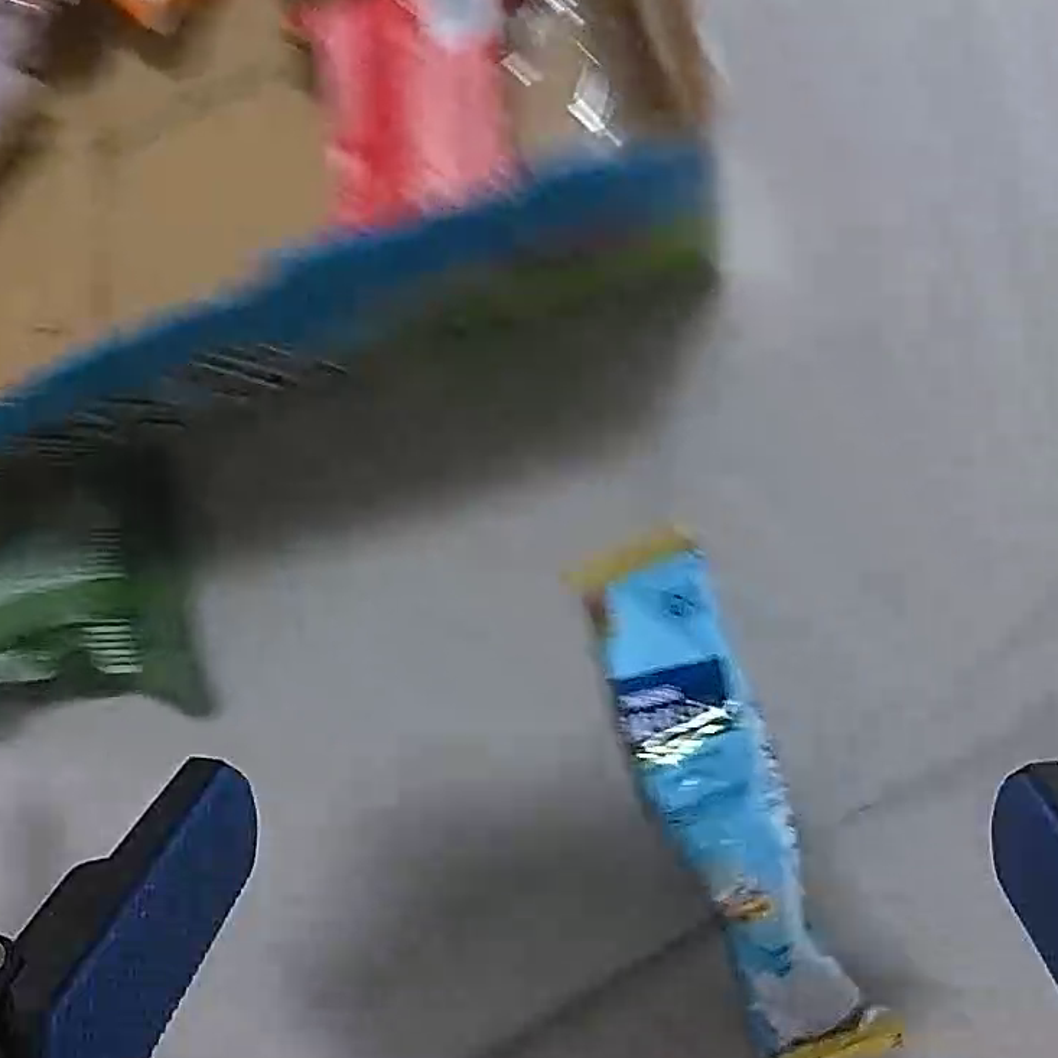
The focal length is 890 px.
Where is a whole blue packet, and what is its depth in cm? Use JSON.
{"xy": [726, 811], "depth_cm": 22.5}
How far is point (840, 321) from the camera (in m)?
0.248
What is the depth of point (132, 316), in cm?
27.0
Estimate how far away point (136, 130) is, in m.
0.274
